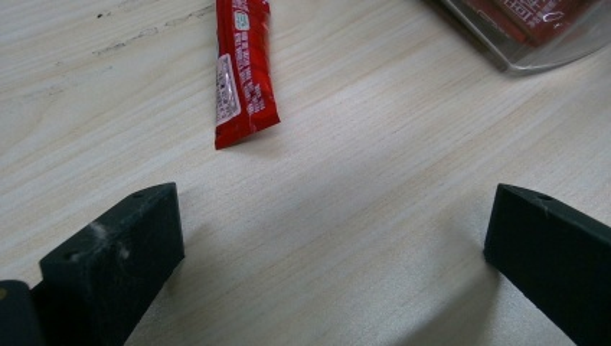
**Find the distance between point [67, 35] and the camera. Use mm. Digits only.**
139

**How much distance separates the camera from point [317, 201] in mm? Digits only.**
103

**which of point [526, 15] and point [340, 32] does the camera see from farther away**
point [340, 32]

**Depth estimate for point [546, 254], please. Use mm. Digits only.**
68

